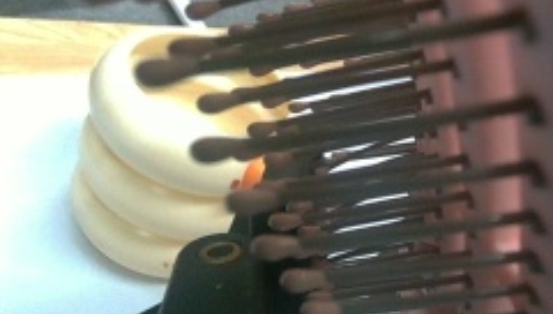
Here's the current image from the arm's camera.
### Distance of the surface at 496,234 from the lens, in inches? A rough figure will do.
Somewhere near 2 in.

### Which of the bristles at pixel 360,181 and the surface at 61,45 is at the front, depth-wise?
That would be the bristles at pixel 360,181.

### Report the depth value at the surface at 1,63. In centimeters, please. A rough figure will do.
About 37 cm.

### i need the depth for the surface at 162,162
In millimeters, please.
211 mm.

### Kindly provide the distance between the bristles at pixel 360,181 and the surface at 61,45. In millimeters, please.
My estimate is 400 mm.

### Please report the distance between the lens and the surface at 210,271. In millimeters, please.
Maybe 75 mm.

